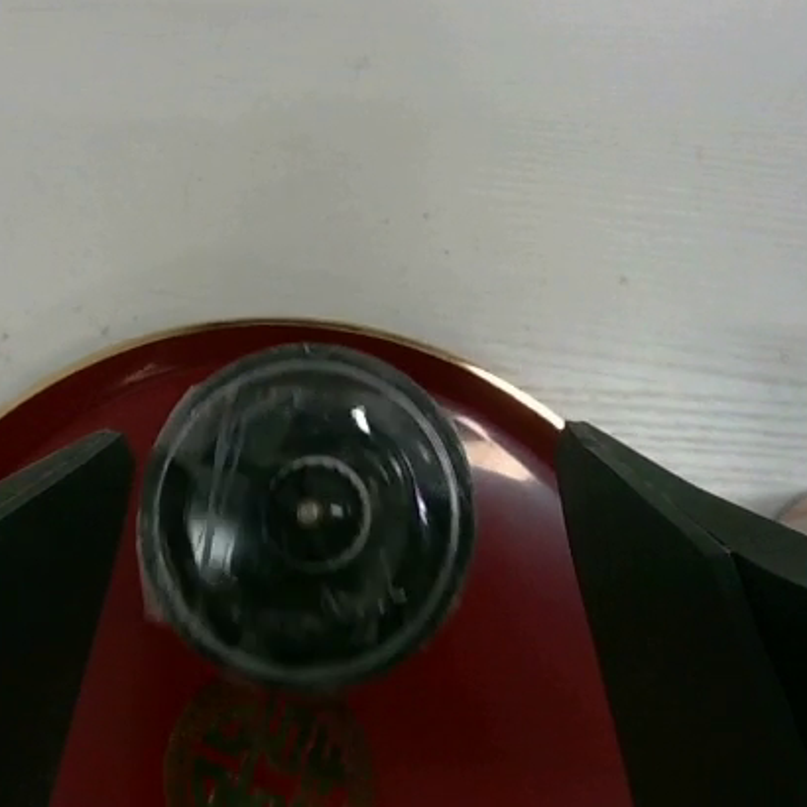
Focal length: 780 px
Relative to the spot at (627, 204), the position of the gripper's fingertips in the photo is lower.
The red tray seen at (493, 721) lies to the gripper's right.
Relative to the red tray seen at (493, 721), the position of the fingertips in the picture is higher.
